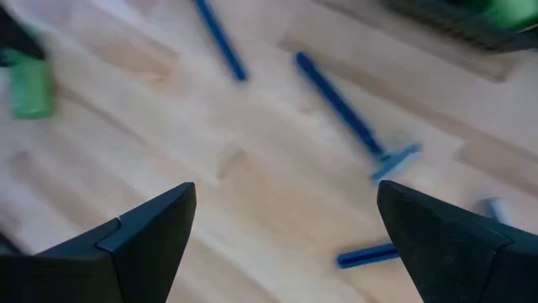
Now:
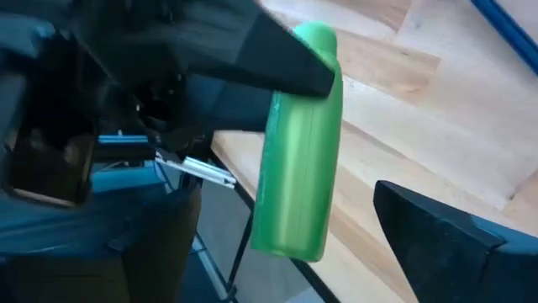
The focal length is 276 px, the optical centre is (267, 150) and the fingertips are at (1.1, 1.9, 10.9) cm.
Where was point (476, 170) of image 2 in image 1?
[199, 154]
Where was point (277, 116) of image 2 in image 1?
out of view
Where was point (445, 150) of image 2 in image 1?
[178, 136]
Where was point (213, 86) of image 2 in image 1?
out of view
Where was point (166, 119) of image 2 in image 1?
out of view
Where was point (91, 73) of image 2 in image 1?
out of view
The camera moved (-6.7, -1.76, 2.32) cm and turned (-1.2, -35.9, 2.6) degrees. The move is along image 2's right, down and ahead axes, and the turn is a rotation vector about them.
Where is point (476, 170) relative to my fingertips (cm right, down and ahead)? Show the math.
Same point in image 1: (199, 154)
Lens distortion: small
With the camera's turn undone = (199, 154) rotated by (1.2, 35.9, -2.6) degrees = (379, 147)
Disparity in x = 379 - 476 = -97 px
Pixels from centre = 379 - 267 = 112 px
Depth = (focal length * move right - pixels from centre * move ahead) / disparity = (276 * (-6.7) - 112 * 2.32) / (-97) = (-1849.2 - 259.84) / (-97) = -2109.04 / (-97) = 21.7 cm
Right of the camera ~ 16.6 cm
Down from the camera ~ 1.6 cm
Offset = (right, down, depth) - fingertips = (16.6, 1.6, 21.7) - (1.1, 1.9, 10.9) = (15.5, -0.3, 10.8) cm
If I closed now, would that point be between the fingertips? no
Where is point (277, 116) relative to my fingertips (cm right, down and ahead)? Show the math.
Same point in image 1: out of view, so can't triangulate
Depth ~ 9.4 cm
Right of the camera = (x - centre x) * depth / focal length = (277 - 267) * 9.4 / 276 = 0.3 cm
Down from the camera = (y - centre y) * depth / focal length = (116 - 150) * 9.4 / 276 = -1.2 cm
Offset = (right, down, depth) - fingertips = (0.3, -1.2, 9.4) - (1.1, 1.9, 10.9) = (-0.8, -3.1, -1.5) cm
If I closed now, would that point be between the fingertips? no
